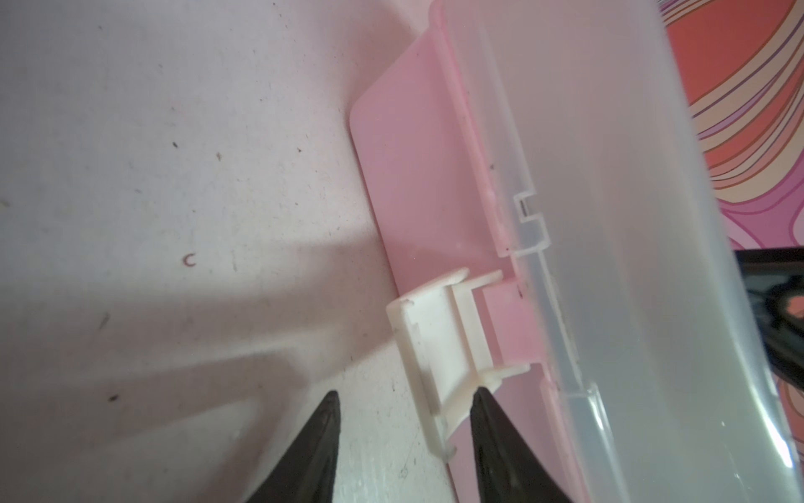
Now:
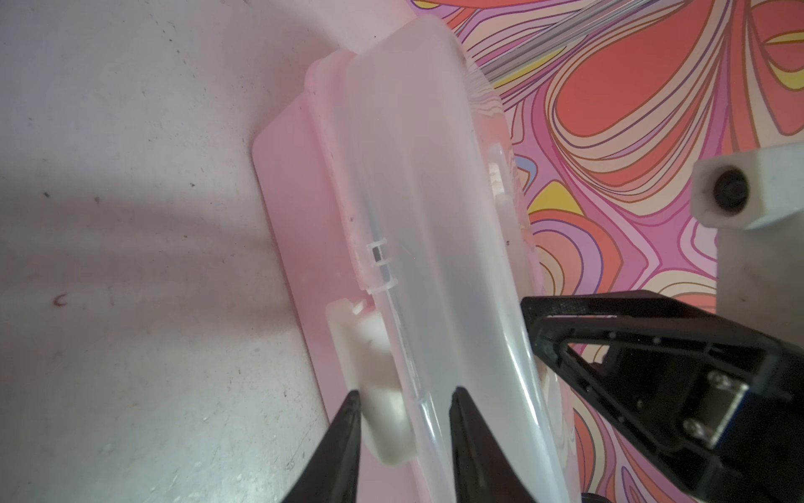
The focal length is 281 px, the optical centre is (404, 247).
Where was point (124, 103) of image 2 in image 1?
[239, 61]
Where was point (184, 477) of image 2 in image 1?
hidden
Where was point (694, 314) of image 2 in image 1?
moved
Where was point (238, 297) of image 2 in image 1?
[345, 274]
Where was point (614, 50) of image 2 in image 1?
[689, 21]
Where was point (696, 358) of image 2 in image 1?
moved
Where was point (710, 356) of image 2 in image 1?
moved
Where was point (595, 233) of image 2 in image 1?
hidden
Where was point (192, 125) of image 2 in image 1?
[296, 89]
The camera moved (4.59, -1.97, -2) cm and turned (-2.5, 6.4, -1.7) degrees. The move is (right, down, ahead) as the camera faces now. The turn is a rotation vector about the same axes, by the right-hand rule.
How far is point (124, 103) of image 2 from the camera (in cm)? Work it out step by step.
Match in image 1: (239, 61)
Lens distortion: small, but non-square pixels can throw off triangulation
Depth: about 12.6 cm
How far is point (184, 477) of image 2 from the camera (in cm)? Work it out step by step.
Match in image 1: hidden, so can't triangulate
Depth: about 11.9 cm
